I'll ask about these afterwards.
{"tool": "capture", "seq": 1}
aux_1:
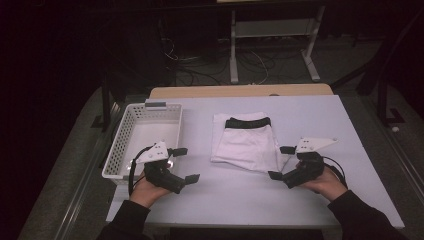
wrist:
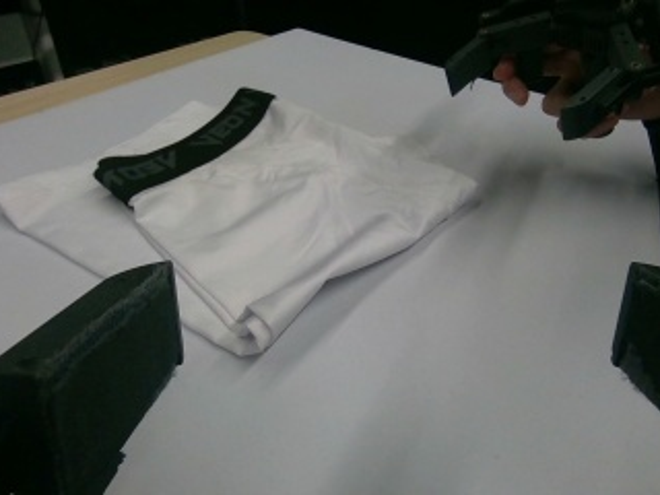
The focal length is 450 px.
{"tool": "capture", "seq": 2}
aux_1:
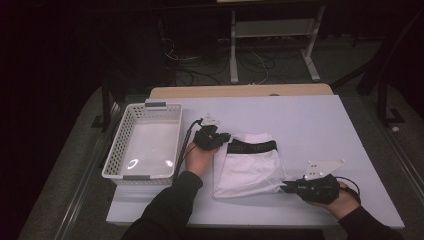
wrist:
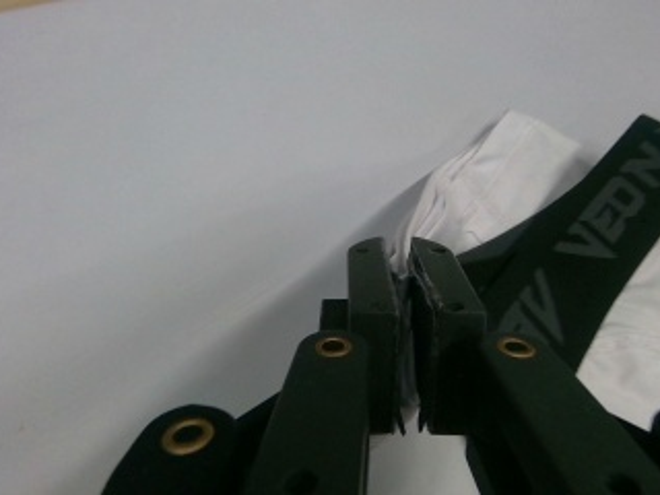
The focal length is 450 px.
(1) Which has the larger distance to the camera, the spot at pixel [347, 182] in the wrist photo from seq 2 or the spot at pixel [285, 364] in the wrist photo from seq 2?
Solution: The spot at pixel [347, 182] in the wrist photo from seq 2.
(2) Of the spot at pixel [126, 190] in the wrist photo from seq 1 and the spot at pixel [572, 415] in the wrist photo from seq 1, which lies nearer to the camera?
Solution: The spot at pixel [572, 415] in the wrist photo from seq 1.
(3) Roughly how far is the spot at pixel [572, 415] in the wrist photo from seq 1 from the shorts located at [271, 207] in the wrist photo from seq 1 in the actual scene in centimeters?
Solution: 21.5 cm.
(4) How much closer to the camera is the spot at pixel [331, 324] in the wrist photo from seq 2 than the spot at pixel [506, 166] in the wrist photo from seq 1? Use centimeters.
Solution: 30.5 cm.
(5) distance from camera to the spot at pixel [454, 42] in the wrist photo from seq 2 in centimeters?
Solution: 26.9 cm.
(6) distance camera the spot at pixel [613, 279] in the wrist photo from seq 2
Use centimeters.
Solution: 15.4 cm.
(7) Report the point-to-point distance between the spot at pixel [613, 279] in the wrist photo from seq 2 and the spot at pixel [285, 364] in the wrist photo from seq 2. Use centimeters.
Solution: 11.9 cm.
